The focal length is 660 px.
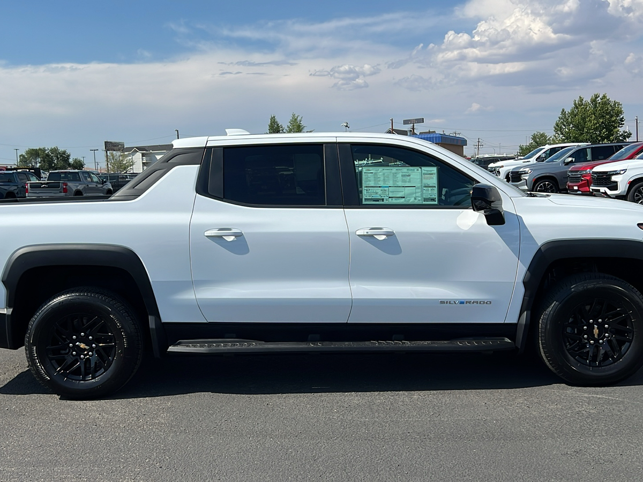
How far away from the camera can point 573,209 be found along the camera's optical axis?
459cm

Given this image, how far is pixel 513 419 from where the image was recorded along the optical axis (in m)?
4.08

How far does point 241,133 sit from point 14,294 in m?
1.92

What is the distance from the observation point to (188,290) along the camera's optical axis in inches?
173

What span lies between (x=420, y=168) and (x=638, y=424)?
2.10 m

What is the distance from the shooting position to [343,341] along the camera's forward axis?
4462 millimetres

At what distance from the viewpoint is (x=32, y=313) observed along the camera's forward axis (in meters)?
4.63

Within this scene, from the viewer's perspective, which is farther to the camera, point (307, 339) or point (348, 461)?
point (307, 339)

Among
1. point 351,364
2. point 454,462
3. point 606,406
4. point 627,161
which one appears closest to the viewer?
point 454,462

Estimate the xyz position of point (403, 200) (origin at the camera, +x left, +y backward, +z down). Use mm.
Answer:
(-563, -4576, -284)

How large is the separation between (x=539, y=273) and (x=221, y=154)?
91.2 inches

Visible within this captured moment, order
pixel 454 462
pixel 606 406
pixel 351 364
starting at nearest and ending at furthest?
pixel 454 462
pixel 606 406
pixel 351 364

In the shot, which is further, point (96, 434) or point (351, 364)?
point (351, 364)

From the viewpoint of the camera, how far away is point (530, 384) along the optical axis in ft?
15.5

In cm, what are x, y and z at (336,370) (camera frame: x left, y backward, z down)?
(-12, -512, 101)

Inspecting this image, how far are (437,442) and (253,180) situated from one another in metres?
2.09

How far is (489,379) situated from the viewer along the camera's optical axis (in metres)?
4.86

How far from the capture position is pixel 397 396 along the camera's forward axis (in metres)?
4.52

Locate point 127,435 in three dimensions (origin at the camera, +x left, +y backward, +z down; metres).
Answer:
(1.16, -3.89, 1.16)

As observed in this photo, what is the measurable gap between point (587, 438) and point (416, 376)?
139 cm

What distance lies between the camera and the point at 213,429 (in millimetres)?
3958

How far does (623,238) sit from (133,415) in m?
3.46

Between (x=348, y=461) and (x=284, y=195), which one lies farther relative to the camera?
(x=284, y=195)
